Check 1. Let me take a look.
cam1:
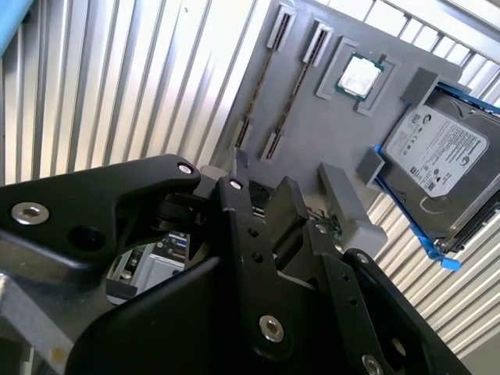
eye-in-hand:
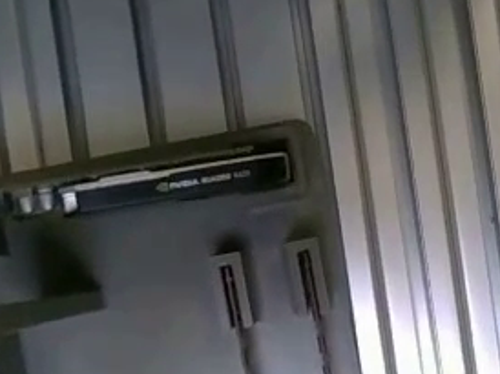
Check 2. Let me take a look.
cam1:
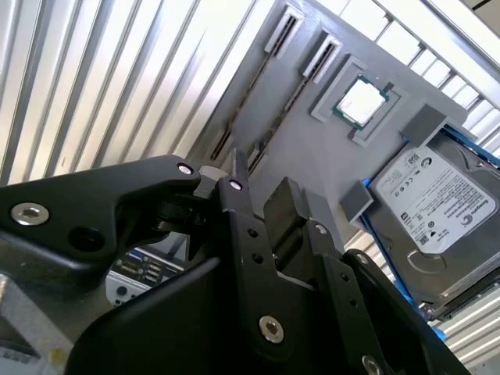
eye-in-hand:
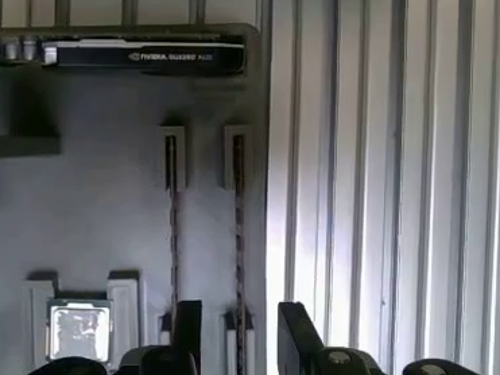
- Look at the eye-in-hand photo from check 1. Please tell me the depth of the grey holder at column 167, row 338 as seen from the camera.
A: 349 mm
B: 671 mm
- A
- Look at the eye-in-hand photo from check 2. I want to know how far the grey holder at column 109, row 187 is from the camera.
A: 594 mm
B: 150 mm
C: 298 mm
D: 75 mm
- C
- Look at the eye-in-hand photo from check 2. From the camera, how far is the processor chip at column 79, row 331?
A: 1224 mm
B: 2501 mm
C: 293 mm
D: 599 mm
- C
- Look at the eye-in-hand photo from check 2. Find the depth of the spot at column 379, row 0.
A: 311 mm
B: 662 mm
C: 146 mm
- A
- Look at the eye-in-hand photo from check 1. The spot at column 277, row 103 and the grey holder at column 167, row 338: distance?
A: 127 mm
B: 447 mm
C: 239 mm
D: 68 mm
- A
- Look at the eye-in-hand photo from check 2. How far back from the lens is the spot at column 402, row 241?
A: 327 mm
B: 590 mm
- A
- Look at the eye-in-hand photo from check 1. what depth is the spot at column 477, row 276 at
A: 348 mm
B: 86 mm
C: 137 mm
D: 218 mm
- A
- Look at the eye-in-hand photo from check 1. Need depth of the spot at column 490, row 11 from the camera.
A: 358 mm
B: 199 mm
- A
